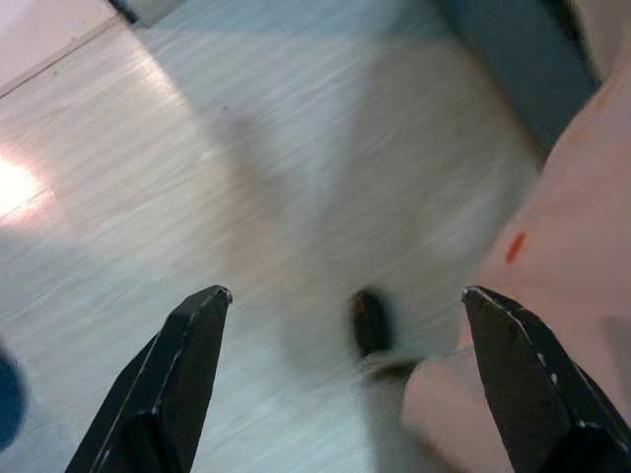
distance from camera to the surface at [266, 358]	66 cm.
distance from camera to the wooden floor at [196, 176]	70 cm.
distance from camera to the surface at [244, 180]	69 cm.
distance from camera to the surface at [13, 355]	68 cm.
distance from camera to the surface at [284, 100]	71 cm.
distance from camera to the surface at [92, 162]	71 cm.
